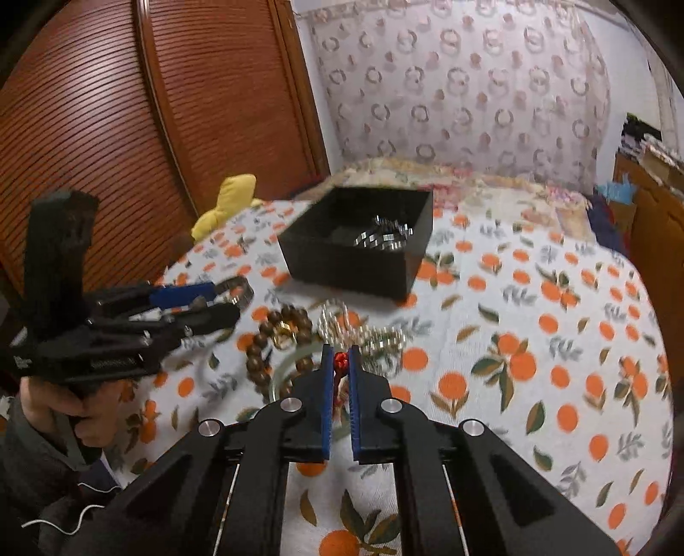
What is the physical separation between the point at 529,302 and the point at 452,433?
0.19 meters

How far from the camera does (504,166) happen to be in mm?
1548

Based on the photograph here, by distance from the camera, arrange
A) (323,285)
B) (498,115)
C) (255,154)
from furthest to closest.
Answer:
(498,115) > (255,154) > (323,285)

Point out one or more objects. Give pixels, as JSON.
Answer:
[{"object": "pale jade bangle", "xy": [287, 364]}]

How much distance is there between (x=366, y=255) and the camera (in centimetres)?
21.4

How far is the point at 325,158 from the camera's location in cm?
210.8

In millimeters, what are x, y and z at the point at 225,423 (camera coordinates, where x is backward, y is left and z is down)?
(-173, 90, 106)

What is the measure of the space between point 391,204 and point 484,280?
14.2 cm

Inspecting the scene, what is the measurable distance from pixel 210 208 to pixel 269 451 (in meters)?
0.99

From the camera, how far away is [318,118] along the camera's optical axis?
6.322ft

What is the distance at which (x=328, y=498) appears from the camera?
0.407 ft

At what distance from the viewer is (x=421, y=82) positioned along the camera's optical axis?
143.4 centimetres

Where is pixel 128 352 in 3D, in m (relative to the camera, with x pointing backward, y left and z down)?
(-0.094, 0.102, 0.031)

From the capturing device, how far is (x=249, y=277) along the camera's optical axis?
12.25 inches

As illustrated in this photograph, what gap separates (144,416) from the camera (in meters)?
0.18

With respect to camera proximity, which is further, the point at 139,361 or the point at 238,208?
the point at 238,208

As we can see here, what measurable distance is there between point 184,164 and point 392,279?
2.852 feet

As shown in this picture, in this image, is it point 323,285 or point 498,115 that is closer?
point 323,285
